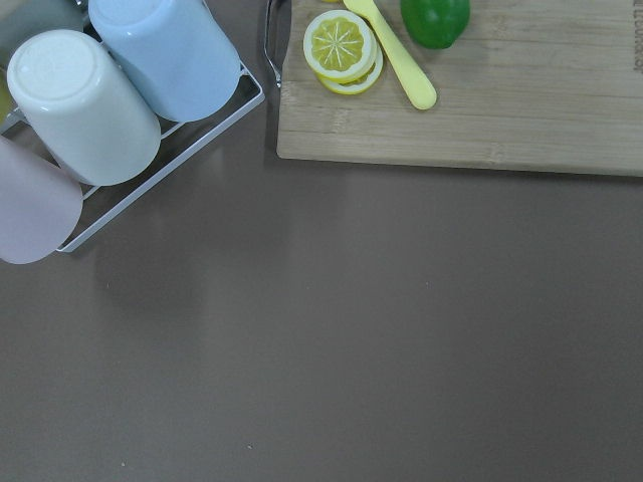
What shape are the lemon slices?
The lemon slices are round.
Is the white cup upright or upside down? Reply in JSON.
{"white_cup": "upside down"}
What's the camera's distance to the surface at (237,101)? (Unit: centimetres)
41.3 centimeters.
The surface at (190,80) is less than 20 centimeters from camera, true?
No.
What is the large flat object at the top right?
a wooden cutting board
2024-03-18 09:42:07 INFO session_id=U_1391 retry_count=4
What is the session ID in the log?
The session ID is U_1391.
